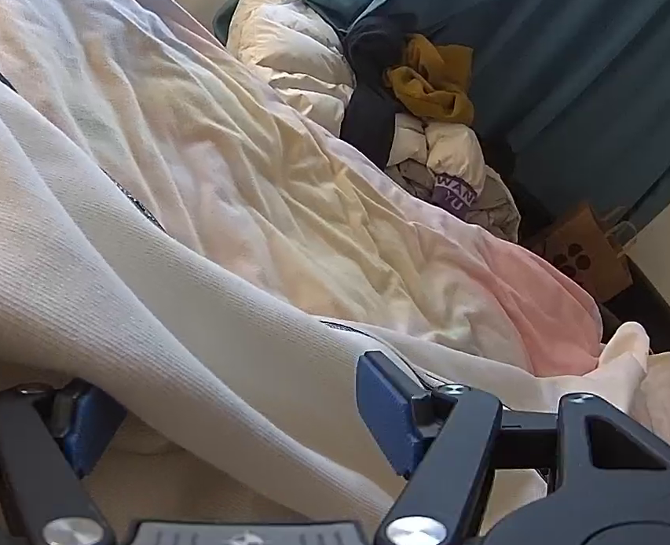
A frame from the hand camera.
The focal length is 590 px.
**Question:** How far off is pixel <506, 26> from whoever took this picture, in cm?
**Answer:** Its depth is about 156.1 cm.

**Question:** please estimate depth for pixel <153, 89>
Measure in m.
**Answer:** It's roughly 0.395 m from the lens.

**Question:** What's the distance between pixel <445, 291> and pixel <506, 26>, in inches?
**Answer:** It's about 51.2 in.

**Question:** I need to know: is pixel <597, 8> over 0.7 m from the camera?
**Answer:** Yes

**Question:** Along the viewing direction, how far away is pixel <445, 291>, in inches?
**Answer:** It's about 21.9 in away.

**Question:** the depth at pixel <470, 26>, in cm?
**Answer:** Roughly 154.1 cm.

